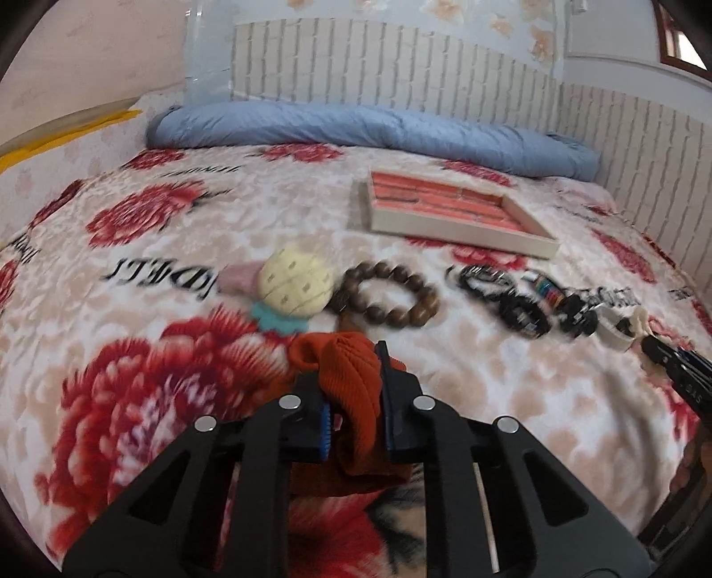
Is pixel (325, 122) less than 1.9 m out from the lens?

yes

Is pixel (491, 160) less than 1.4 m out from the lens?

yes

Is pixel (180, 164) less than 0.3 m out from the lens?

no

Is pixel (139, 249) less than 0.6 m out from the lens?

yes

Is pixel (480, 180) less than 2 m out from the lens?

yes

Is pixel (312, 138) less than 2 m out from the lens?

yes

